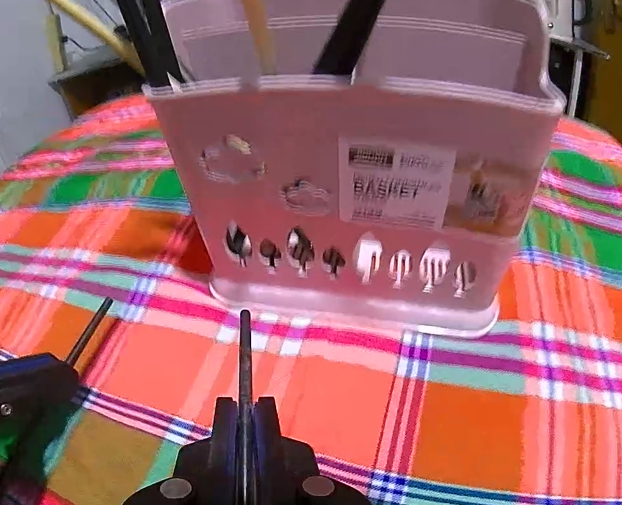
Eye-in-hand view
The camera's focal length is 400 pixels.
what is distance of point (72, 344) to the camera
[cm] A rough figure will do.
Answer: 17 cm
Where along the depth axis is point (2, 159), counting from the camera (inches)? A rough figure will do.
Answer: 39 in
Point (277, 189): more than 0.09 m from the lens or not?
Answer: yes
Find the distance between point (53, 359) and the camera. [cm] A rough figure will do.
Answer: 14 cm
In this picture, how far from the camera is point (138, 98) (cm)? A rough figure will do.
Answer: 51 cm
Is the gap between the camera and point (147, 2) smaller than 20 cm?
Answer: yes
